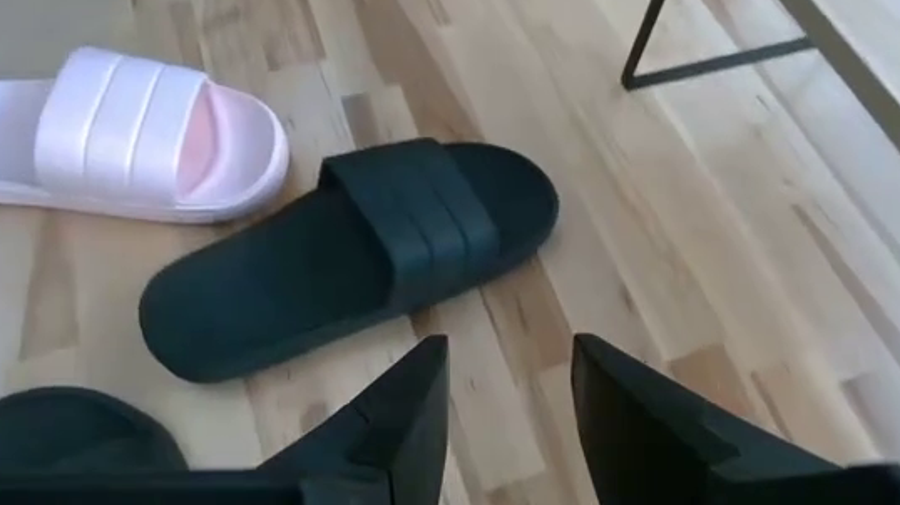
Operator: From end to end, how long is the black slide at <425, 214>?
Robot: End to end, the black slide at <425, 214> spans about 238 mm.
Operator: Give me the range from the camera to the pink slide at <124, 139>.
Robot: From the viewpoint of this photo, the pink slide at <124, 139> is 304 mm away.
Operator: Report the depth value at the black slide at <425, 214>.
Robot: The black slide at <425, 214> lies at roughly 285 mm from the camera.
